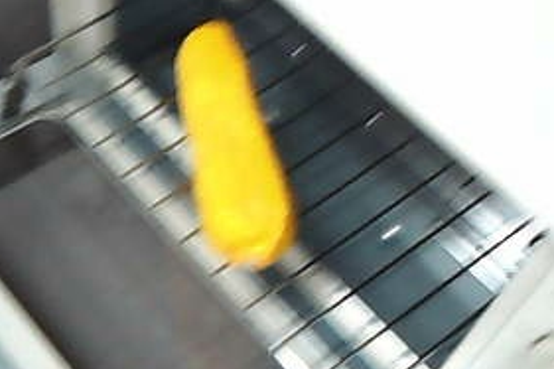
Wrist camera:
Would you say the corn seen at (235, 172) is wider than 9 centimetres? no
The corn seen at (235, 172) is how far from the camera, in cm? 39 centimetres
